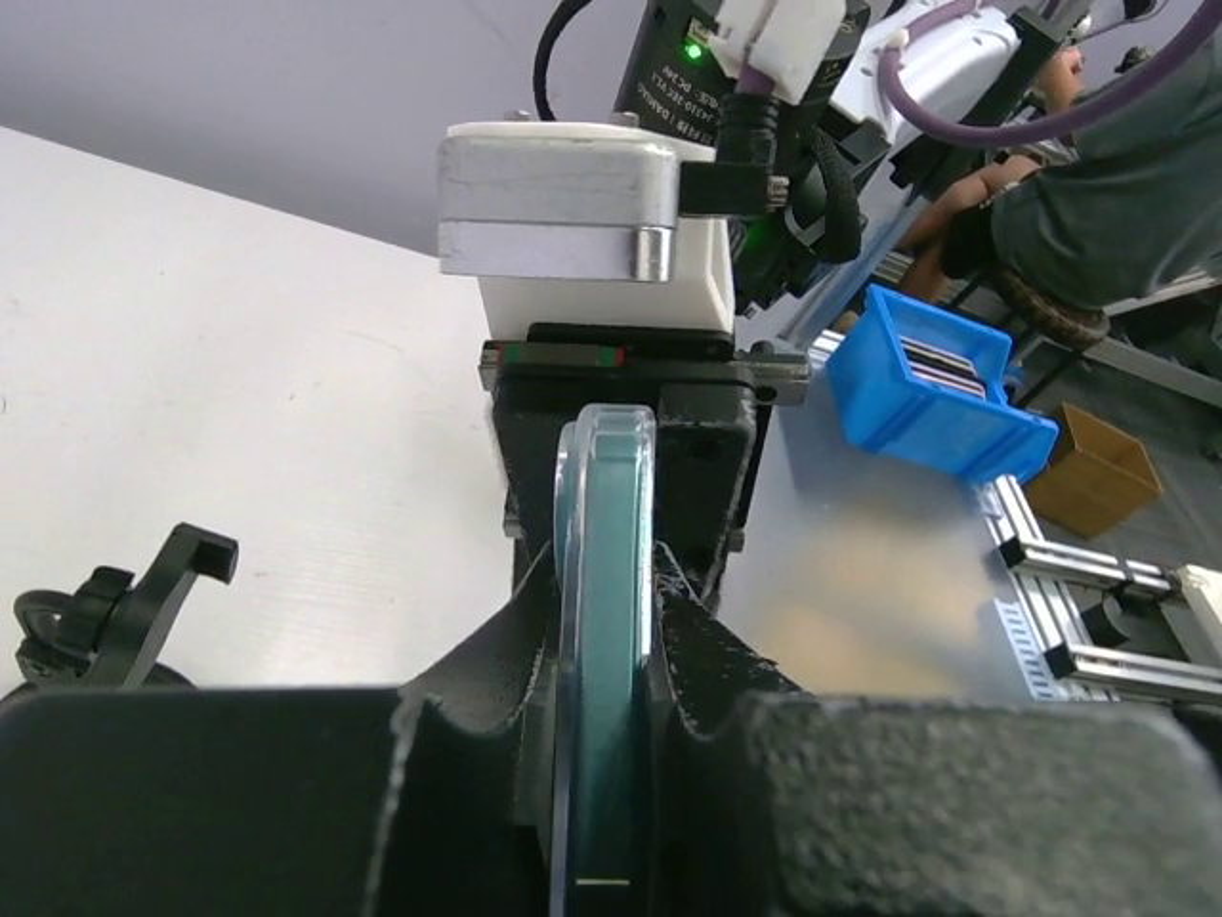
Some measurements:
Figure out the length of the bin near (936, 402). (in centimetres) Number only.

26.2

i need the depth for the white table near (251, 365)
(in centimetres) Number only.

57.1

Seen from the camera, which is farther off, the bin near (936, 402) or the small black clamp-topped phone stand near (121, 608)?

bin

